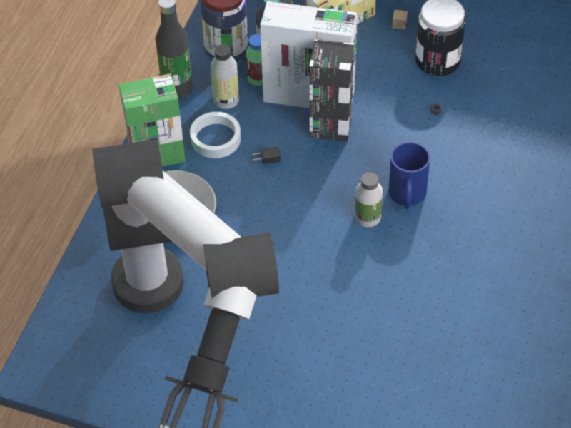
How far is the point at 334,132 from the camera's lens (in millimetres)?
2601

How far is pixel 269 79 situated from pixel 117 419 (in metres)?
0.731

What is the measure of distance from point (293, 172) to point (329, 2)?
15.03 inches

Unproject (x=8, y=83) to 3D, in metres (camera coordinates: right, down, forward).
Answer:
(-0.755, -0.355, 3.783)

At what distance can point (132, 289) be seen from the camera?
238.1cm

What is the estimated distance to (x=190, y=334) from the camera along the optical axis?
7.761 feet

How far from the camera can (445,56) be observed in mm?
2663

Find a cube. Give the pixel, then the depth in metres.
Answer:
(400, 19), 2.773 metres

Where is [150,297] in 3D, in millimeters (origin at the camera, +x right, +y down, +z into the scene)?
(-231, 142, 2371)

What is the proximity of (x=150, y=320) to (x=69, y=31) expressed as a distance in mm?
1710

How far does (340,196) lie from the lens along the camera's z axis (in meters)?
2.539

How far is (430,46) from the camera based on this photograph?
264.7 centimetres

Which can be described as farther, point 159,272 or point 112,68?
point 112,68

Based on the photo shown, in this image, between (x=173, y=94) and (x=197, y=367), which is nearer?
(x=197, y=367)

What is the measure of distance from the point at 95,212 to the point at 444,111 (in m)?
0.689

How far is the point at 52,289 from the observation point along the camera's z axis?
7.957ft

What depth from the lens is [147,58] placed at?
383.2 centimetres

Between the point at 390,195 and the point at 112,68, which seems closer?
the point at 390,195
